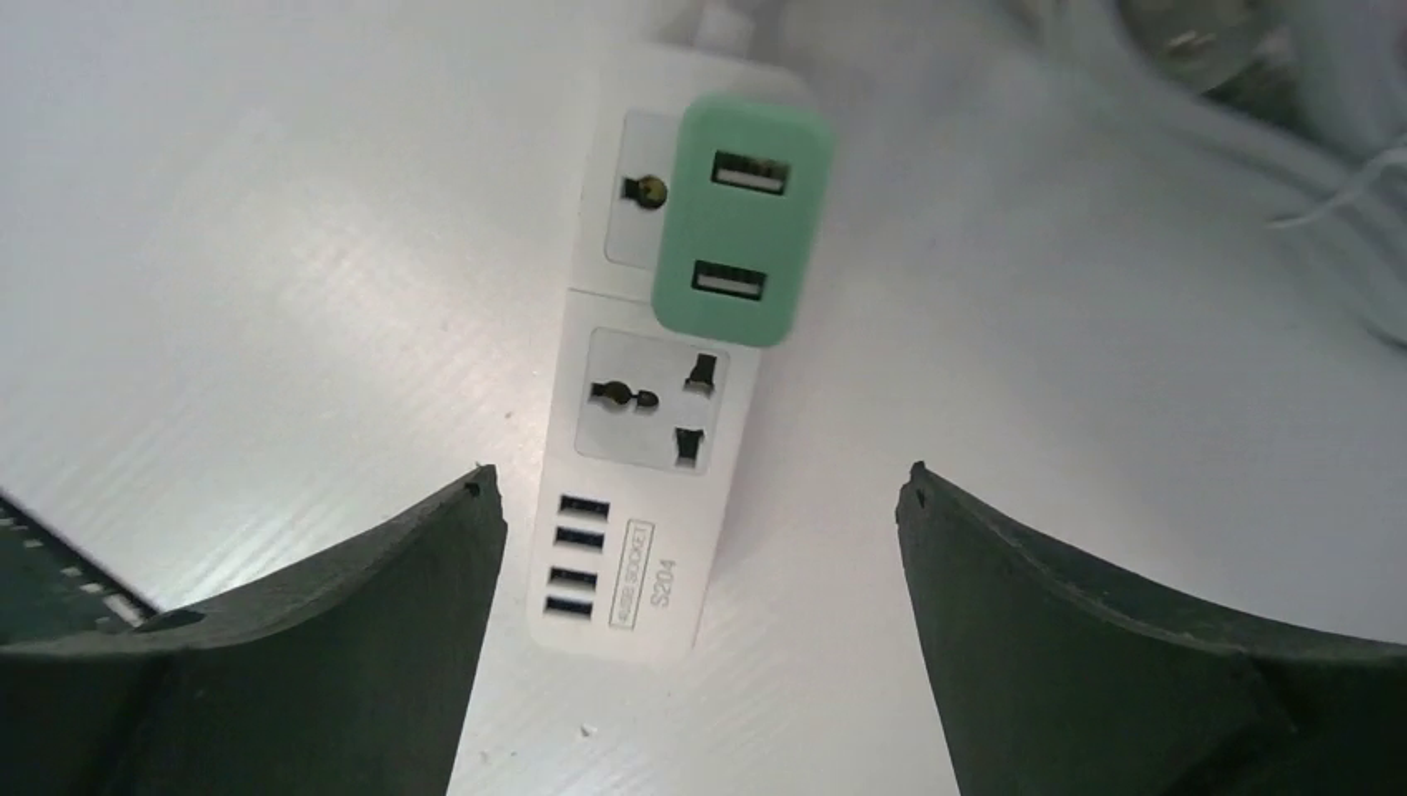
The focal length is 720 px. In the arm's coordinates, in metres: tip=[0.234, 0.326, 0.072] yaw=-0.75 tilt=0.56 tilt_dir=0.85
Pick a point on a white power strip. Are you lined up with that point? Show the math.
White power strip: at (652, 393)
Spot straight below the gripper: (704, 425)
Offset right in the picture ≈ -0.012 m
Offset up in the picture ≈ 0.008 m
Picture right, in the arm's axes = (cos(yaw), sin(yaw)) = (cos(-0.75), sin(-0.75)) = (0.732, -0.682)
Picture up, in the arm's axes = (-sin(yaw), cos(yaw)) = (0.682, 0.732)
Move = offset right × picture right + offset up × picture up = -0.012 × (0.732, -0.682) + 0.008 × (0.682, 0.732) = (-0.003, 0.014) m
Target = tip + move = (0.234, 0.326) + (-0.003, 0.014) = (0.231, 0.340) m
Length of the move = √((-0.003)² + 0.014²) = 0.014 m
Lined up (within 0.02 m)? 0.014 < 0.02, so yes
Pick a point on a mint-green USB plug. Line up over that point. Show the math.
Mint-green USB plug: at (749, 178)
Spot straight below the gripper: (704, 425)
Offset right in the picture ≈ 0.009 m
Offset up in the picture ≈ 0.061 m
Picture right, in the arm's axes = (cos(yaw), sin(yaw)) = (cos(-0.75), sin(-0.75)) = (0.732, -0.682)
Picture up, in the arm's axes = (-sin(yaw), cos(yaw)) = (0.682, 0.732)
Move = offset right × picture right + offset up × picture up = 0.009 × (0.732, -0.682) + 0.061 × (0.682, 0.732) = (0.048, 0.039) m
Target = tip + move = (0.234, 0.326) + (0.048, 0.039) = (0.282, 0.365) m
Length of the move = √(0.048² + 0.039²) = 0.062 m
Lined up already (within 0.02 m)? 0.062 ≥ 0.02, so no
